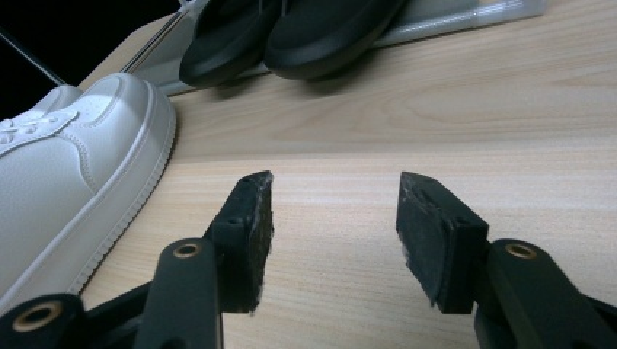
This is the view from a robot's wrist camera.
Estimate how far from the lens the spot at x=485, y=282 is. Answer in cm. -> ~6.7 centimetres.
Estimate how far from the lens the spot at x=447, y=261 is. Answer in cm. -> ~7.1 centimetres.
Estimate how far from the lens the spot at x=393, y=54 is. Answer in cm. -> ~21.8 centimetres.
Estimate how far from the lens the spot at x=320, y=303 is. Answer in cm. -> ~13.4 centimetres.
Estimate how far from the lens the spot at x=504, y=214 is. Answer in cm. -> ~12.4 centimetres.
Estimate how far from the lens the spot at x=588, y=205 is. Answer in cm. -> ~11.4 centimetres.
